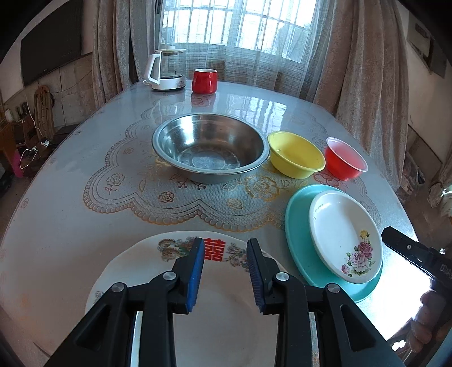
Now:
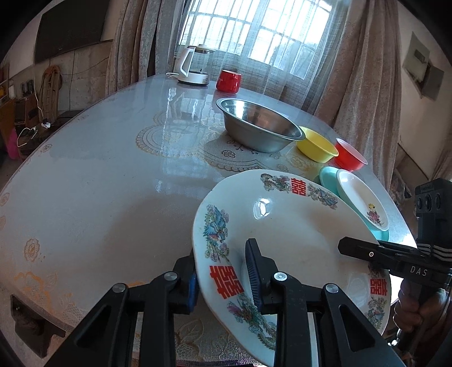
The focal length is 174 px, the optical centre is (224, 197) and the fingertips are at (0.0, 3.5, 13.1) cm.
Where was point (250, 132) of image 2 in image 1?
[183, 170]
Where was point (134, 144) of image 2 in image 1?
[82, 199]
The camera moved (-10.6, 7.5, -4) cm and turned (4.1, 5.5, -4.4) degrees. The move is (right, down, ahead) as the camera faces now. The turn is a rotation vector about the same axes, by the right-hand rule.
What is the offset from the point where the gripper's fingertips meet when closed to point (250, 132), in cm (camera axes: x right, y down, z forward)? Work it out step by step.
Match in image 1: (183, 170)
Lens distortion: small
Without the rotation = (183, 170) rotated by (-4.1, -5.5, 4.4) degrees = (167, 178)
Disparity in x = 167 - 250 = -83 px
Pixels from centre = 167 - 224 = -57 px
Depth = (focal length · move right - pixels from centre · move ahead) / disparity = (174 · (-10.6) - (-57) · (-4)) / (-83) = (-1844.4 - 228) / (-83) = -2072.4 / (-83) = 25.0 cm
Right of the camera ≈ 3.9 cm
Down from the camera ≈ -9.8 cm
Offset = (right, down, depth) - fingertips = (3.9, -9.8, 25.0) - (0.0, 3.5, 13.1) = (3.9, -13.3, 11.9) cm
If I closed now, would that point be between the fingertips? no
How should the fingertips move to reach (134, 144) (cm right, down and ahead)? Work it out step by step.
Match in image 1: (82, 199)
Lens distortion: too large to triangulate
Depth ≈ 21.9 cm
Right of the camera ≈ -12.9 cm
Down from the camera ≈ -7.6 cm
Offset = (right, down, depth) - fingertips = (-12.9, -7.6, 21.9) - (0.0, 3.5, 13.1) = (-12.9, -11.1, 8.8) cm
If I closed now, would that point be between the fingertips? no
